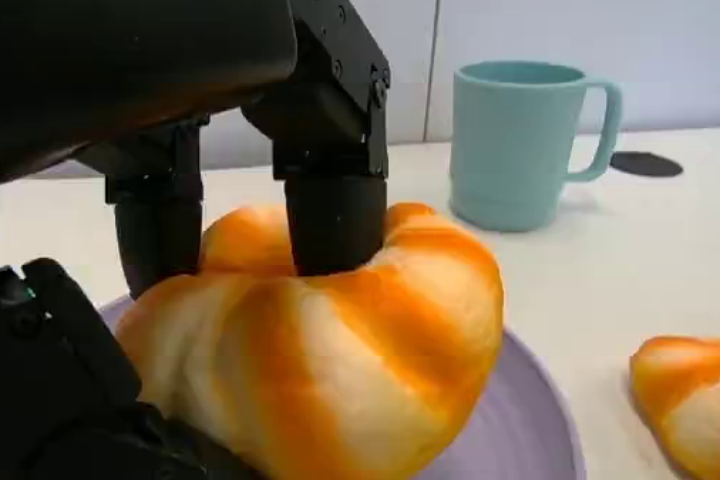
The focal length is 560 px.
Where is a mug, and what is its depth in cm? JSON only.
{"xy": [517, 108], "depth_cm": 32.9}
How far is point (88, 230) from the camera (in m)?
0.379
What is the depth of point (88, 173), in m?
0.464
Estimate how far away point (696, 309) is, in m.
0.296
